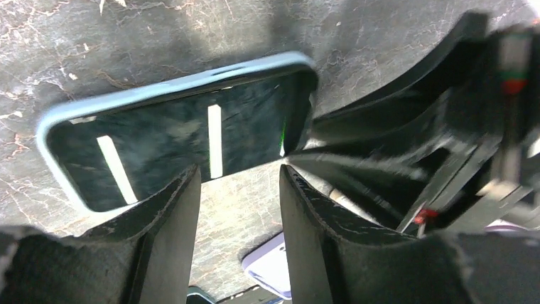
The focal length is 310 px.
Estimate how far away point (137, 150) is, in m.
0.18
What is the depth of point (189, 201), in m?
0.11
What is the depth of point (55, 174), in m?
0.17
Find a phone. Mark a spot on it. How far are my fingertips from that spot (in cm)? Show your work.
Where the fingertips would meet: at (239, 172), depth ≈ 14.9 cm
Phone: at (220, 119), depth ≈ 18.6 cm
Ahead = object depth - fingertip depth = 18.6 - 14.9 = 3.7 cm
Right of the fingertips ≈ -1.2 cm
Down from the fingertips ≈ -2.8 cm
Total distance = √(ahead² + right² + down²) = √(3.7² + (-1.2)² + (-2.8)²) = 4.8 cm
